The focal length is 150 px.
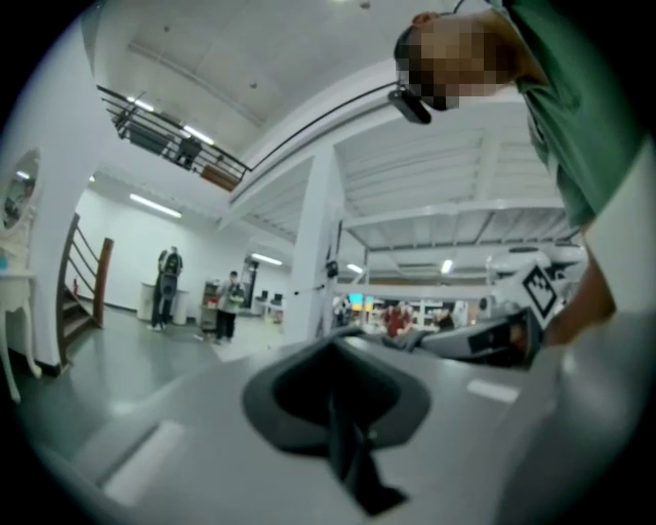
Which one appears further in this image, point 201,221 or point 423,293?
point 201,221

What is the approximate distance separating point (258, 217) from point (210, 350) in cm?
274.3

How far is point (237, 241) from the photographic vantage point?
394.0 centimetres

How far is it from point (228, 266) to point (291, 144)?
348.7 centimetres

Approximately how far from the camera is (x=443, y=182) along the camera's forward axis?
1.58 m

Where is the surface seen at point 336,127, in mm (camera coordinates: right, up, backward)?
(74, 1322, -1217)

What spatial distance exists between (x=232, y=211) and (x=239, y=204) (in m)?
0.40

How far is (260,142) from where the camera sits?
339.4cm

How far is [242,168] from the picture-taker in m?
3.10

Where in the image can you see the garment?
(353, 462)

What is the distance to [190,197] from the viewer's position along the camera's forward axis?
2.13 metres

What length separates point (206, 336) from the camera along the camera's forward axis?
233.2 centimetres

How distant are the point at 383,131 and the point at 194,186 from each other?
3171mm

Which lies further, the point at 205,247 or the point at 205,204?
the point at 205,247

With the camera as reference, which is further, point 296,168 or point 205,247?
point 205,247

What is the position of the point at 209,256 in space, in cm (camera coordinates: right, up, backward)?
(-298.1, 16.8, -330.6)

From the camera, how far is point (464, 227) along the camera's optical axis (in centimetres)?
78.6

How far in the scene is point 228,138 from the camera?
13.280 ft
